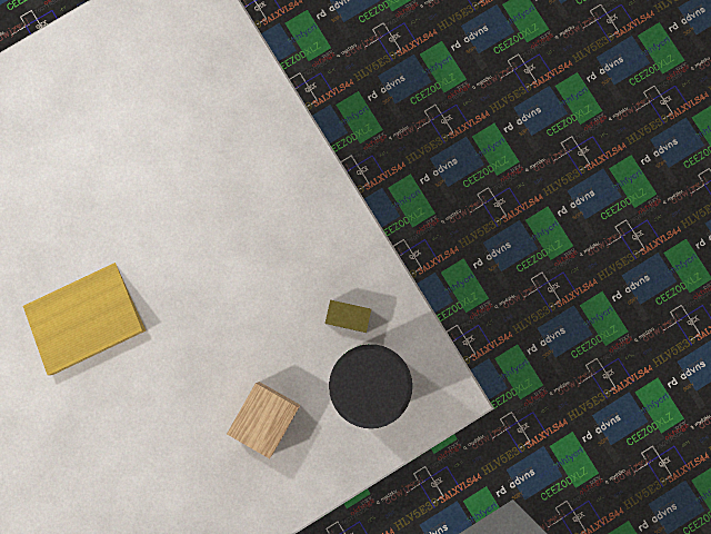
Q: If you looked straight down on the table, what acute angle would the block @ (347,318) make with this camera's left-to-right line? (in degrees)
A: 12 degrees
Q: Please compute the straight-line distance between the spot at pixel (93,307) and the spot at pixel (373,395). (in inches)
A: 11.4 in
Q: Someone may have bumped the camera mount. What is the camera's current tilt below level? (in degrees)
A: 85 degrees
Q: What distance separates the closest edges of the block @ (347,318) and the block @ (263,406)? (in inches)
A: 3.0 in
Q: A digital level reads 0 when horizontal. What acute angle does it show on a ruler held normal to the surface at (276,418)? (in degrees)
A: 90 degrees
